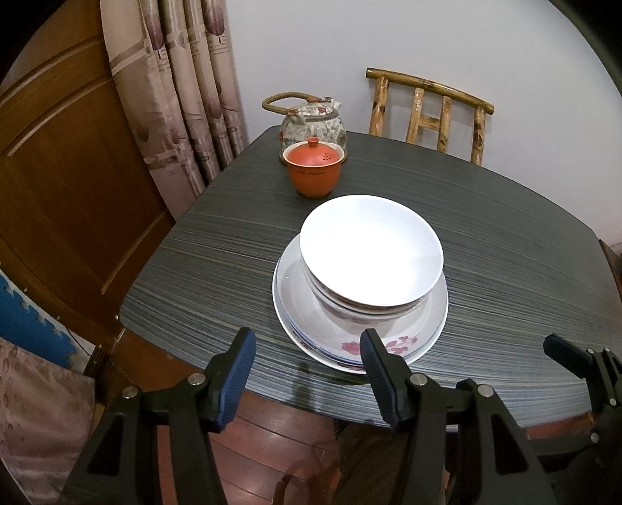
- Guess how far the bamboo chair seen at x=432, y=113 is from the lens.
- 558 mm.
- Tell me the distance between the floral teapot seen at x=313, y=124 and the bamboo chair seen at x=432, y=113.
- 493 mm.
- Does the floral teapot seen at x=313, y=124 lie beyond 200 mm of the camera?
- Yep.
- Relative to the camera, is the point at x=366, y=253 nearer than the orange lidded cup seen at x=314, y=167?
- Yep.
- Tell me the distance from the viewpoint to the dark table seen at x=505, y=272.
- 274 mm.
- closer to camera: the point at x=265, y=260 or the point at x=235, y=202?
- The point at x=265, y=260.
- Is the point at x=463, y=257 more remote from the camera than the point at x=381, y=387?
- Yep.
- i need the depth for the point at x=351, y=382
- 208 mm.
